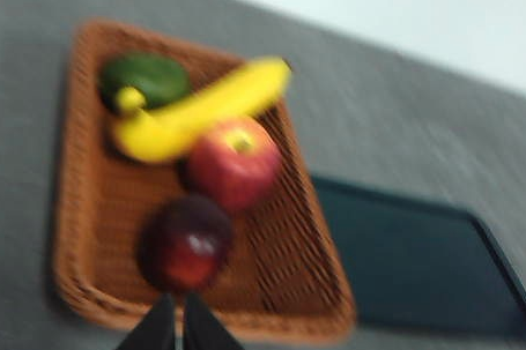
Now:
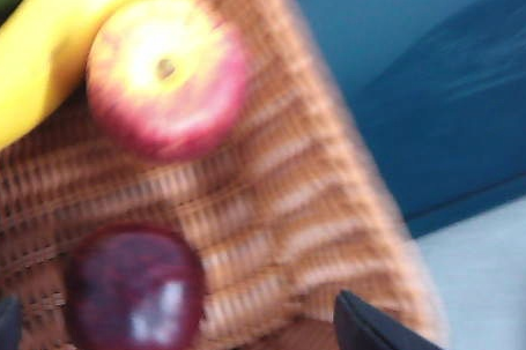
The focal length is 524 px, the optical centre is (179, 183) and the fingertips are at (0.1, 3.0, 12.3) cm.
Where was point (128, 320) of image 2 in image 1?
[188, 236]
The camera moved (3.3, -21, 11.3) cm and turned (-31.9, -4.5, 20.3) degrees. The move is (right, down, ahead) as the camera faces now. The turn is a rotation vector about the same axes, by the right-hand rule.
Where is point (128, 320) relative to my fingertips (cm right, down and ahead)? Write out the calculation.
In image 1: (188, 236)
Lens distortion: small
Corrected for the turn = (188, 236) rotated by (31.9, 4.5, -20.3) degrees = (196, -83)
Parallax in y = -83 - 320 = -403 px
Pixels from centre = -83 - 183 = -266 px
Depth = (focal length * move down - pixels from centre * move ahead) / parallax = (524 * (-21) - (-266) * 11.3) / (-403) = (-11004 - (-3005.8)) / (-403) = -7998.2 / (-403) = 19.8 cm
Right of the camera = (x - centre x) * depth / focal length = (128 - 179) * 19.8 / 524 = -1.9 cm
Down from the camera = (y - centre y) * depth / focal length = (320 - 183) * 19.8 / 524 = 5.2 cm
From the fingertips = (right, down, depth) - fingertips = (-1.9, 5.2, 19.8) - (0.1, 3.0, 12.3) = (-2.0, 2.2, 7.5) cm
Between the fingers? no
